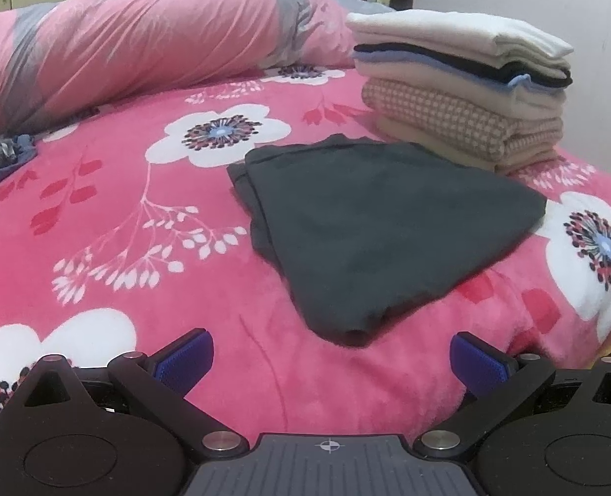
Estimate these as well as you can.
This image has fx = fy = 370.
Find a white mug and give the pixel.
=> The camera can't see the white mug from here.
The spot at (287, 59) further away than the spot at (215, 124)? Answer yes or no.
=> Yes
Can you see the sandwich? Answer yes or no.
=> No
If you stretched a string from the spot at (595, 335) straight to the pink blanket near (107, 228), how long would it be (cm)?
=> 55.2cm
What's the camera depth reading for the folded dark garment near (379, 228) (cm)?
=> 32.1cm
